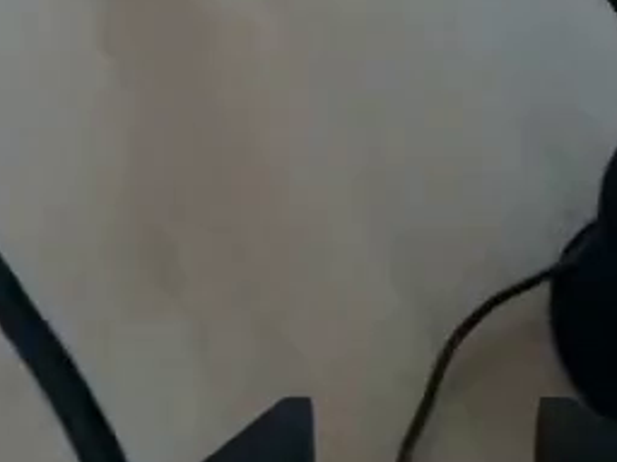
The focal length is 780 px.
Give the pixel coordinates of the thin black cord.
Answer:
(410, 436)

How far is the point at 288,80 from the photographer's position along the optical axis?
19.7 centimetres

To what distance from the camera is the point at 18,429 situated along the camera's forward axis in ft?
0.47

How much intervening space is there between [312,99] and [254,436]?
0.12m

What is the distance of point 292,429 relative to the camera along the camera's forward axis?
91 mm

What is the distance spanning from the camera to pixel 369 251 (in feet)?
0.55

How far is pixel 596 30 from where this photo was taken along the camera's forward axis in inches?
8.27

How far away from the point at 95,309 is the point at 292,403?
0.07m

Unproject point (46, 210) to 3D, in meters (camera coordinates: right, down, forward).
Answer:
(-0.056, -0.004, 0.172)

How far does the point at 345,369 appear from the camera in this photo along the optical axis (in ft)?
0.50

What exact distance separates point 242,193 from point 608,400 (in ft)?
0.29

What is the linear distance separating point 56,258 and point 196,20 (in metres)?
0.08

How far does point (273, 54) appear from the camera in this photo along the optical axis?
0.20 meters

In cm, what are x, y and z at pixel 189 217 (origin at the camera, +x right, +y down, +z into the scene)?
(-2.6, -0.3, 17.2)

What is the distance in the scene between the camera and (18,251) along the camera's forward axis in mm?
166

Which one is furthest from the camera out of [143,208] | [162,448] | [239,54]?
[239,54]

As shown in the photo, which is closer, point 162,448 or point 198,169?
point 162,448

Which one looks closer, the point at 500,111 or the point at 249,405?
the point at 249,405
